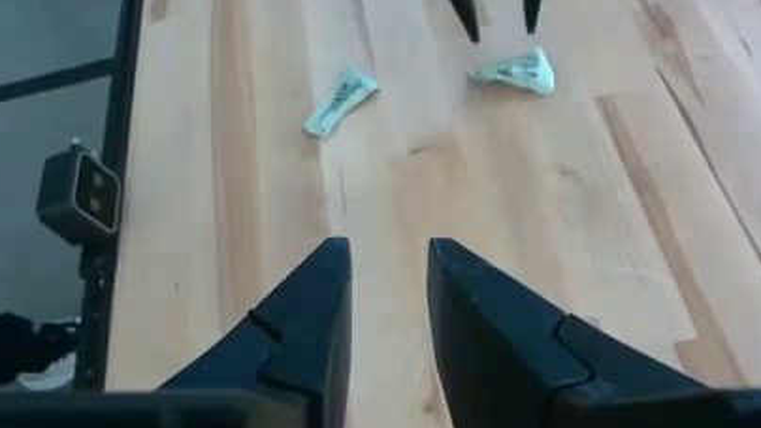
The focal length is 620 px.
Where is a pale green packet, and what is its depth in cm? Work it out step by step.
Pixel: (356, 85)
Edge pixels: (305, 130), (366, 74)
Span in the image = sqrt((366 - 305)^2 + (130 - 74)^2) = 83 px
Real span ≈ 5.8 cm
Distance from the camera = focal length * real span / span in the image = 620 * 5.8 / 83 = 43.3 cm
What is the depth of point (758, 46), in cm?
38.0
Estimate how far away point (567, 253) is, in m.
0.336
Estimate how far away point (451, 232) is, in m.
0.357
